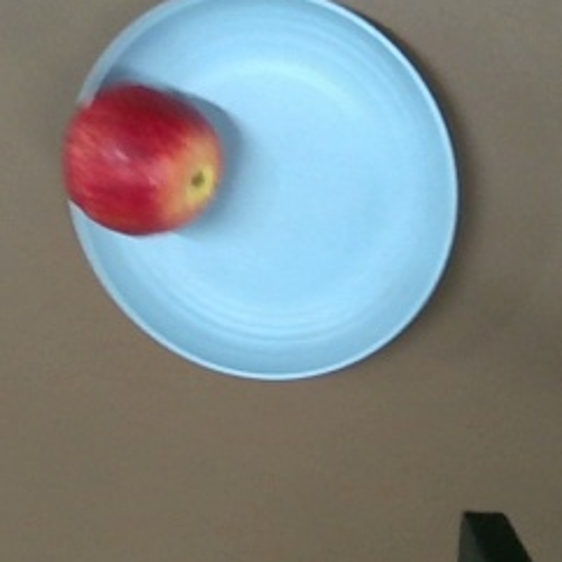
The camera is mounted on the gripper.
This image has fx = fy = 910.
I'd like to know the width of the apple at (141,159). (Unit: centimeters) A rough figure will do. 7 cm
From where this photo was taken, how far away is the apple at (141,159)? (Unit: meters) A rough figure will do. 0.41 m
